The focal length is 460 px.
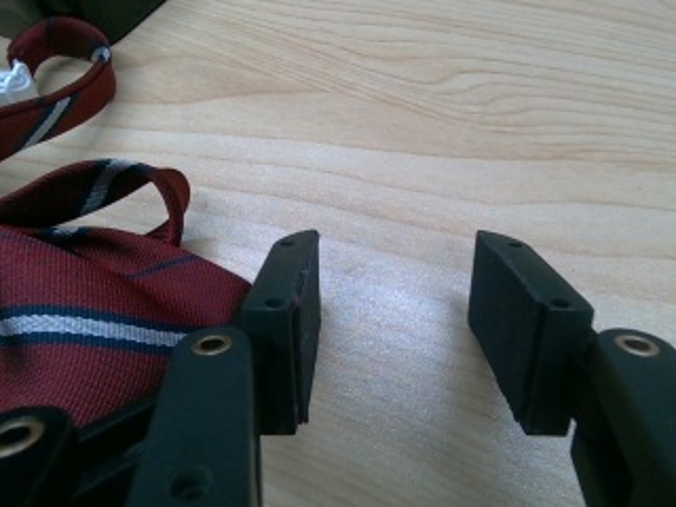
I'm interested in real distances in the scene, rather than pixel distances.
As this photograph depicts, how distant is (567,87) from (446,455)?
0.124 metres

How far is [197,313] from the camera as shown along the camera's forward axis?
3.53 inches

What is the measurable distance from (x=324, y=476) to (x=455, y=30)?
0.503ft

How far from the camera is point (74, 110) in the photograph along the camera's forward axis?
5.30 inches

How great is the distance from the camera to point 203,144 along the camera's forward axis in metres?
0.142

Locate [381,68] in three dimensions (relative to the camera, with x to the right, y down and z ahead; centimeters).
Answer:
(1.5, -6.3, 15.6)

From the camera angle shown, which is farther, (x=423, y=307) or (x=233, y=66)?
(x=233, y=66)

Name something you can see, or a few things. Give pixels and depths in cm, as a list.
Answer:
- striped cloth [28,307]: 9.0 cm

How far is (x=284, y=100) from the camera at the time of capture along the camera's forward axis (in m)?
0.150

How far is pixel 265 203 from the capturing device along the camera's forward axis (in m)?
0.130

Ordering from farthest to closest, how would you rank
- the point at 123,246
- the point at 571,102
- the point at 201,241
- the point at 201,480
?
the point at 571,102 > the point at 201,241 > the point at 123,246 > the point at 201,480

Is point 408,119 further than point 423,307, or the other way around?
point 408,119

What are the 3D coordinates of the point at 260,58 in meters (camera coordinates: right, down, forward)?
(-0.027, -0.068, 0.161)

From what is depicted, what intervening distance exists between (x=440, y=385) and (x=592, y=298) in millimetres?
46

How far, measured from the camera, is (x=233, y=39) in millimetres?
166

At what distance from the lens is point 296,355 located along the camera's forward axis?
0.071 m

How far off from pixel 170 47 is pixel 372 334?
12.8 cm

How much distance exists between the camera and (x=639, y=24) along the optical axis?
0.543 ft
